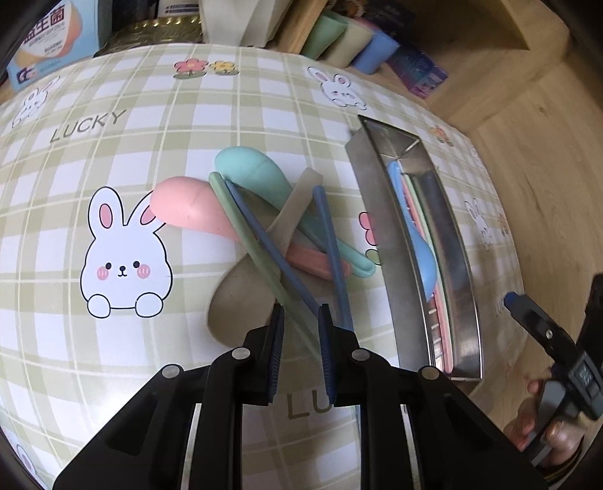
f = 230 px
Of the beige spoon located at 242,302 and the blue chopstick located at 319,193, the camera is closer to the beige spoon.
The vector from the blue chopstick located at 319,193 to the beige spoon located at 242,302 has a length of 9.0 cm.
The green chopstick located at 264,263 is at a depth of 13.3 cm.
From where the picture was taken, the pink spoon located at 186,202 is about 12.9 cm away.
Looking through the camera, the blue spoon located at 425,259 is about 18.5 cm away.
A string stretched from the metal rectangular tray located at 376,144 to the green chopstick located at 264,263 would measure 18.5 cm.
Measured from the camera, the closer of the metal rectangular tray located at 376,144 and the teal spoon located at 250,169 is the teal spoon.
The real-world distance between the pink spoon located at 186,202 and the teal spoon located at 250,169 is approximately 5.0 cm.
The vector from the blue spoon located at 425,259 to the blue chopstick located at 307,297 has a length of 11.8 cm.
